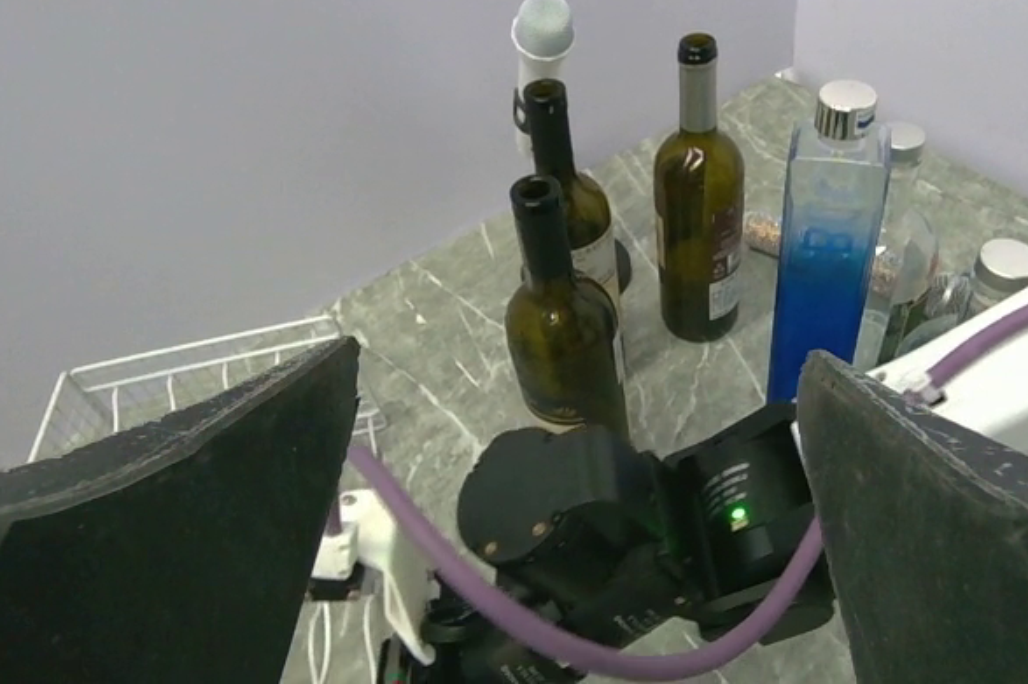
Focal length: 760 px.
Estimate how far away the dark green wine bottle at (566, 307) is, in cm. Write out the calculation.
Real span ≈ 6.8 cm
Edge pixels: (507, 316), (611, 302)
Span in pixels = √((611 − 507)² + (316 − 302)²) = 105 px
Distance from the camera = focal length × real span ÷ span in pixels = 760 × 6.8 ÷ 105 = 49.2 cm
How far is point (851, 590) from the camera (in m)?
0.120
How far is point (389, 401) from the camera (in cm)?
69.9
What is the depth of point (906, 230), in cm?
58.3
